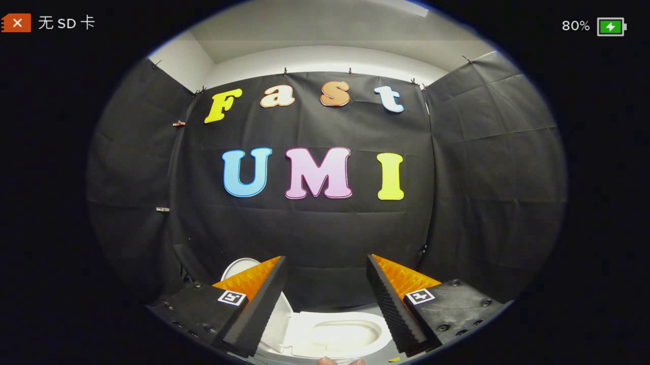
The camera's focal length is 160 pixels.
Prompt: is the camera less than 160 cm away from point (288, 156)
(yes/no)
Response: yes

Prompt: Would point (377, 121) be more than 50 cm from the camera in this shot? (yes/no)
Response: yes

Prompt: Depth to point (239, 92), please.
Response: about 94 cm

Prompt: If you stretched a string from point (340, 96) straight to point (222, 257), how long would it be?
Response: about 151 cm

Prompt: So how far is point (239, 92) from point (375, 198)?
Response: about 136 cm

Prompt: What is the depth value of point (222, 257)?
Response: about 82 cm

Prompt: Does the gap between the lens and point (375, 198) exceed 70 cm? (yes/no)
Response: yes

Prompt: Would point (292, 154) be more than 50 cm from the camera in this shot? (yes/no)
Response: yes

